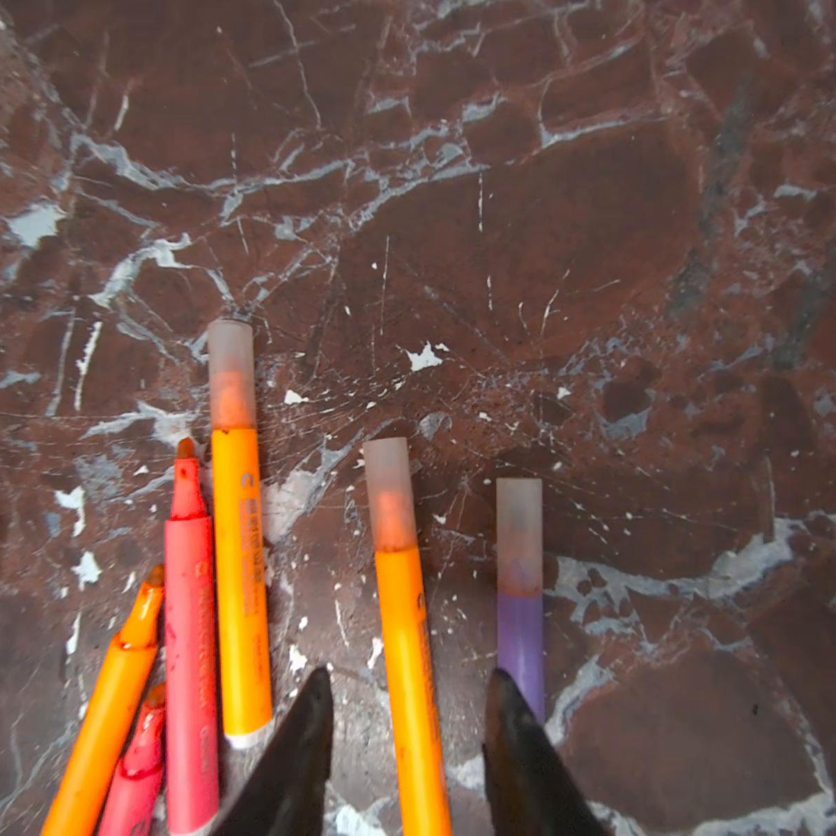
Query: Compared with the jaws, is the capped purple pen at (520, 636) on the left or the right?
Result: right
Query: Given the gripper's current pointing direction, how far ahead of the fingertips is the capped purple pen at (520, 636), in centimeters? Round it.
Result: 5 cm
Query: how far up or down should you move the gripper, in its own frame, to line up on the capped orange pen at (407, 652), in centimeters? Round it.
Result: down by 4 cm
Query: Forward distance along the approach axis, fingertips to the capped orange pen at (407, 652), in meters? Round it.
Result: 0.04 m
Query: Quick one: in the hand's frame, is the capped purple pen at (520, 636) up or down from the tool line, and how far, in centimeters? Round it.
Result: down by 4 cm
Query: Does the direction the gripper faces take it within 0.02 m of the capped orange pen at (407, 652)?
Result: no
